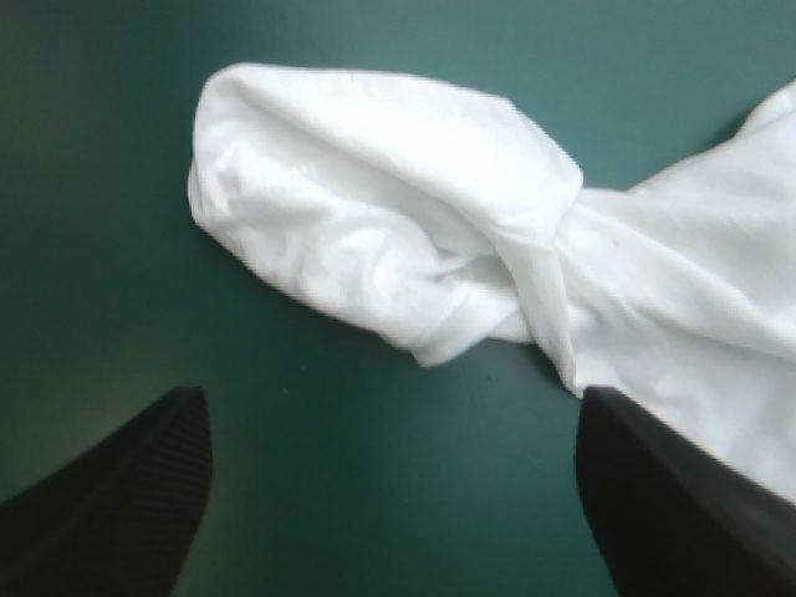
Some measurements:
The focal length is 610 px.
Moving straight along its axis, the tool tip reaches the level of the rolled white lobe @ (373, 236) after 17.1 centimeters.
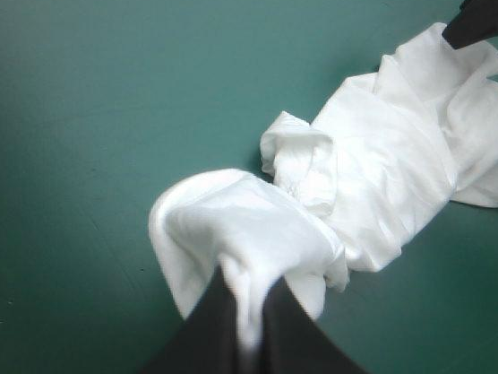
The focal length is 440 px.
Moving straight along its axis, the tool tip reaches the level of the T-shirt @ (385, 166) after 22.0 centimeters.
